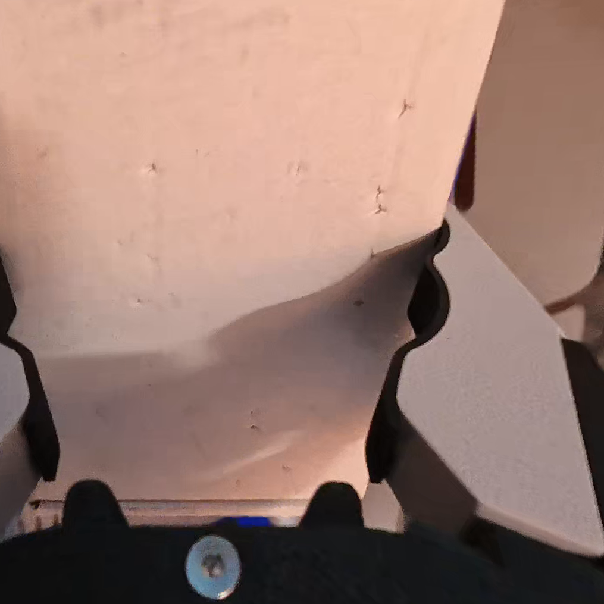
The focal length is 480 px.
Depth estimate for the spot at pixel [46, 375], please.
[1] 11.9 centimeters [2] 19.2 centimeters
1

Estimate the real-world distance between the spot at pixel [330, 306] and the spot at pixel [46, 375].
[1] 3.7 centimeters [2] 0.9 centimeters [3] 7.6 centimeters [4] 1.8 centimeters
3

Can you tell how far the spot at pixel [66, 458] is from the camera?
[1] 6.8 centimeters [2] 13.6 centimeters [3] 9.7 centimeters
2

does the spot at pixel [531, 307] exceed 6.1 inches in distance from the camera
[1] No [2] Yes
1

